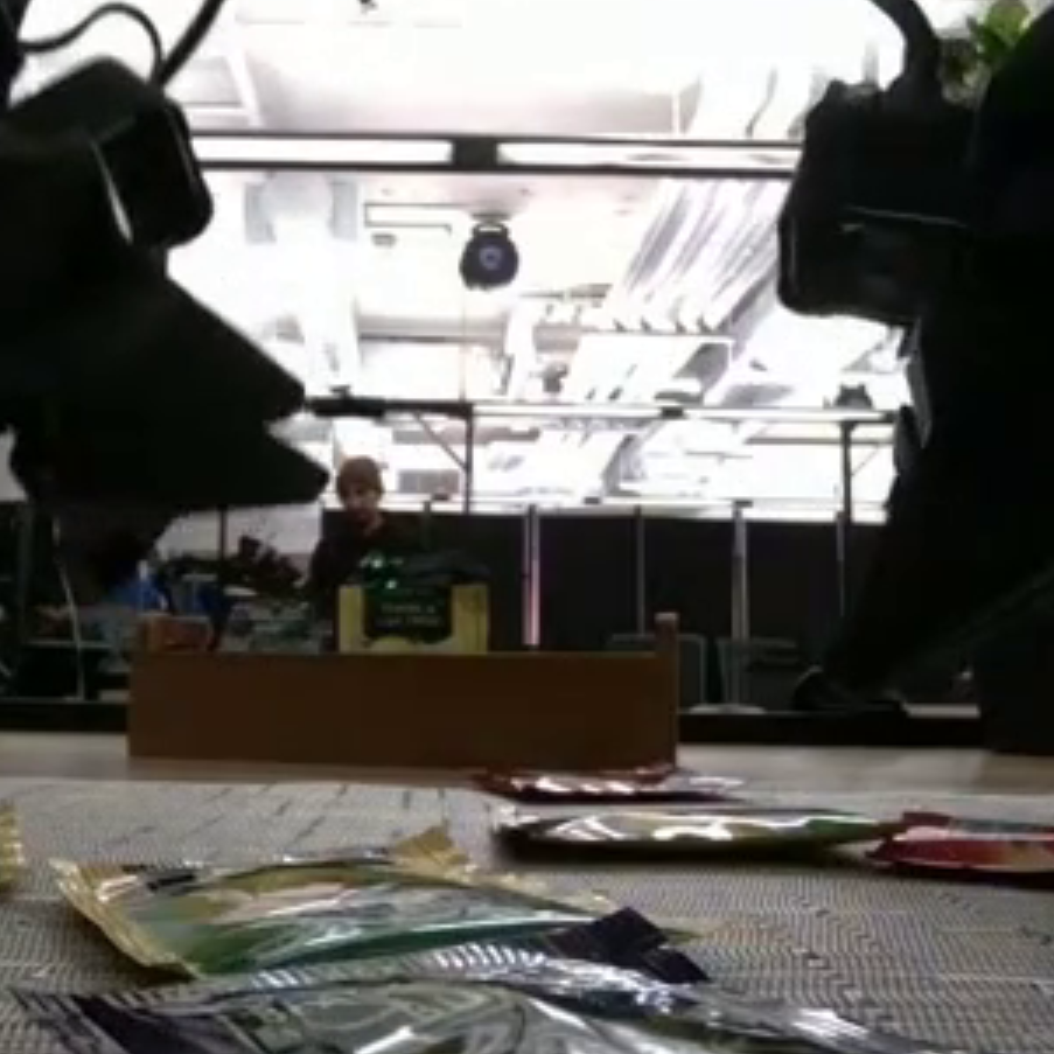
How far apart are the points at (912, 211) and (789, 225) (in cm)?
2.8
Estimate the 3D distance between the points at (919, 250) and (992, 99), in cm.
8.2
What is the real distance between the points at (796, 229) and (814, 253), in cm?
0.8
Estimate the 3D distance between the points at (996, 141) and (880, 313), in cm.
10.1
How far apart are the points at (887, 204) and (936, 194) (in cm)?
1.0
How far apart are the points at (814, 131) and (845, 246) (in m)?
0.029
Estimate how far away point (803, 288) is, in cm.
30.0
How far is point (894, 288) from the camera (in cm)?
28.7
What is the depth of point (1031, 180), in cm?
24.5
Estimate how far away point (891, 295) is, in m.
0.290
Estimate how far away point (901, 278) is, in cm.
28.3
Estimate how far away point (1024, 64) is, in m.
0.183
